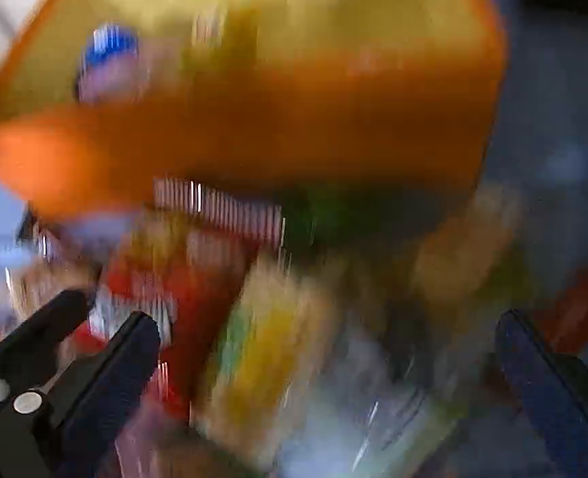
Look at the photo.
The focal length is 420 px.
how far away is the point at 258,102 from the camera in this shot The depth of the point at 258,102 is 189 mm.
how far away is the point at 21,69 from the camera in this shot The depth of the point at 21,69 is 265 mm.
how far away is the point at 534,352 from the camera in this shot The depth of the point at 534,352 is 84 mm.
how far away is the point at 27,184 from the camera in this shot The depth of the point at 27,184 is 264 mm.
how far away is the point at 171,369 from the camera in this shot The depth of the point at 171,369 is 172 mm.
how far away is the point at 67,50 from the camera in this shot The depth of the point at 67,50 is 310 mm.
